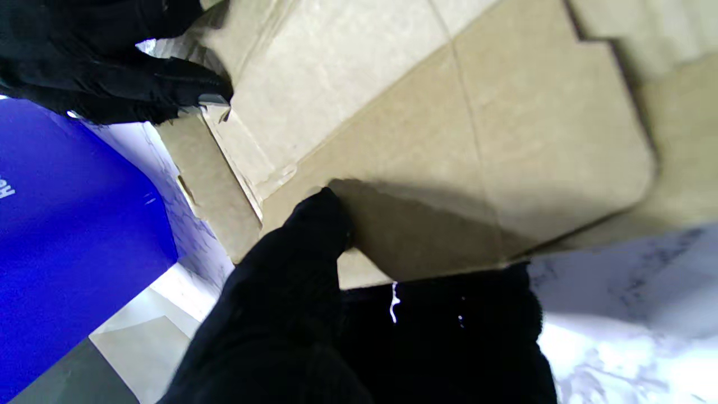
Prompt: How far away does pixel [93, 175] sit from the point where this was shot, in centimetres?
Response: About 26.1 centimetres.

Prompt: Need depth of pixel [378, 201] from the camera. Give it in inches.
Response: About 4.5 inches.

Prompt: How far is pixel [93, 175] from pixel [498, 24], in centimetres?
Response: About 31.8 centimetres.

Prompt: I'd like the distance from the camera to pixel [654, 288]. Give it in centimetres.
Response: About 9.9 centimetres.

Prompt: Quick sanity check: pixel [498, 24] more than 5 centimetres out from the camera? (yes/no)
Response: Yes.

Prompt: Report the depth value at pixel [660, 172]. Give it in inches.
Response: About 2.5 inches.

